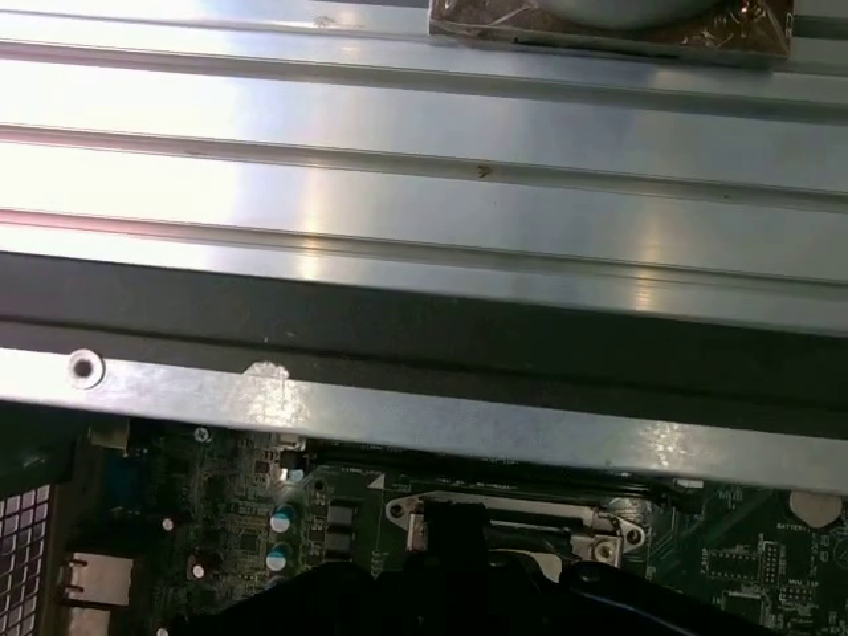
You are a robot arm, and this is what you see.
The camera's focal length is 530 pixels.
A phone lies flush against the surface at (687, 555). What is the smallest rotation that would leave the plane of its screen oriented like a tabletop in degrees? 2 degrees
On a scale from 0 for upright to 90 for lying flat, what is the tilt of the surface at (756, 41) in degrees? 88 degrees
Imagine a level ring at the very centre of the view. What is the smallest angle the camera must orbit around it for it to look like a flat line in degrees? 88 degrees
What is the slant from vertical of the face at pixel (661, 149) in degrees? 90 degrees
